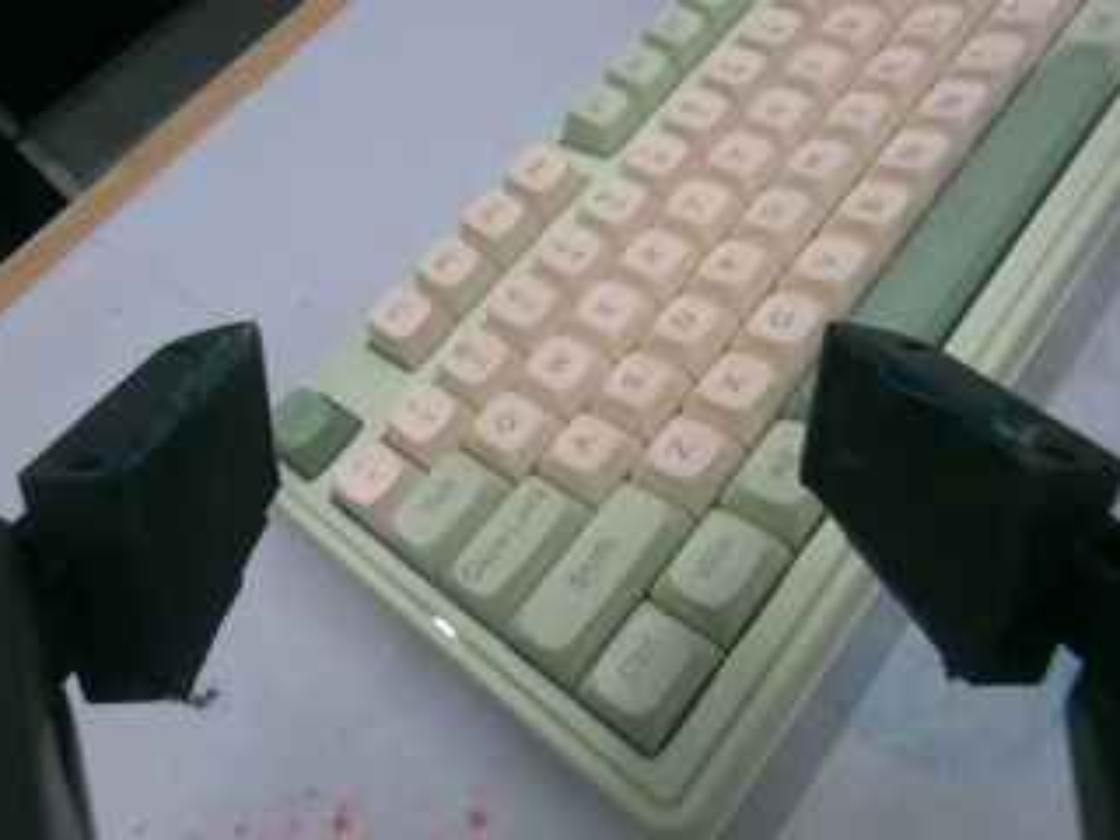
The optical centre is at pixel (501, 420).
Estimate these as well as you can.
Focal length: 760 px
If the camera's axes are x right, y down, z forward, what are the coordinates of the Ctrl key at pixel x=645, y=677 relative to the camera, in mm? [25, 45, 133]
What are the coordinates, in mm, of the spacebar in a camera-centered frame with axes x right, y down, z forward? [92, -31, 159]
